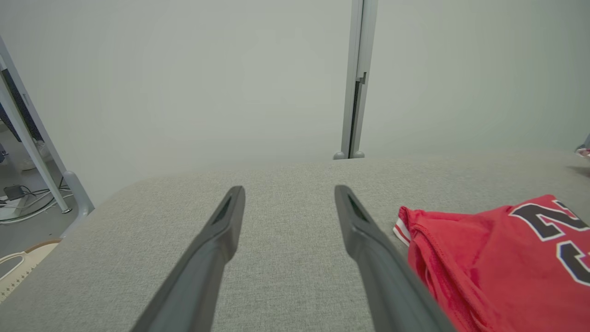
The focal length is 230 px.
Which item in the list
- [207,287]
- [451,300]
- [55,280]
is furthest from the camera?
[55,280]

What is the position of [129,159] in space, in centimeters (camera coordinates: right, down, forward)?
(-58.0, -5.6, 75.7)

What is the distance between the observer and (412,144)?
824 mm

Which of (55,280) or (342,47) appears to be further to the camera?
(342,47)

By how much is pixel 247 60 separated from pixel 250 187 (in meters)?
0.448

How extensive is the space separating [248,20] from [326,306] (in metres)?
0.695

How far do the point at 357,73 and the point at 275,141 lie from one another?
1.115ft

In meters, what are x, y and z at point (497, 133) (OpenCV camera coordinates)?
(0.751, -0.158, 0.829)

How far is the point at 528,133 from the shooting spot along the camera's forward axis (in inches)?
32.93

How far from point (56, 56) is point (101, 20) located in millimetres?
178

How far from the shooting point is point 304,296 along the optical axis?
0.213 metres

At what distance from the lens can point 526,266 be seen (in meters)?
0.193

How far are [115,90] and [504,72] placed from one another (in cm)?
123.6

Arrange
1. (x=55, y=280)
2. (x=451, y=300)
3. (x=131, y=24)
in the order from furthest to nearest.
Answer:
1. (x=131, y=24)
2. (x=55, y=280)
3. (x=451, y=300)

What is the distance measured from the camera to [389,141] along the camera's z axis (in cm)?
81.4

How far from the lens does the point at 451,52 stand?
2.233 feet

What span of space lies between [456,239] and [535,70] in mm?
921

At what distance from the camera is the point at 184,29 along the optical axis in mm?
598

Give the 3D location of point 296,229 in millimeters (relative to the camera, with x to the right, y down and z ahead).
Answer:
(-2, 69, 287)

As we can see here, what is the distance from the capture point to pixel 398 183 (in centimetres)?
37.9

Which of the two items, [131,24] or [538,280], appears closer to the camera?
[538,280]

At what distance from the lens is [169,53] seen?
62.0 cm

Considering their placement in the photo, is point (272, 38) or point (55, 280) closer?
point (55, 280)
